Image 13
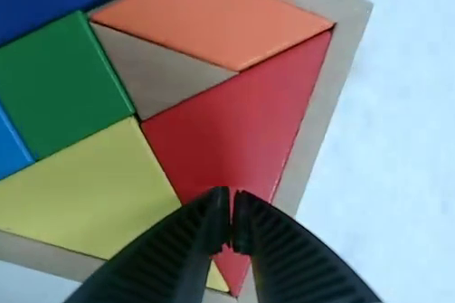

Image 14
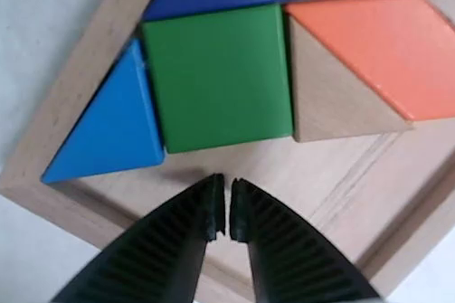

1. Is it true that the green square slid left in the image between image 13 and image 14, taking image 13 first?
no
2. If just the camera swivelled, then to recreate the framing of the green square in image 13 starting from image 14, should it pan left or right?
right
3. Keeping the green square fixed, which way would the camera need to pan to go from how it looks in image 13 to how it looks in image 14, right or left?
left
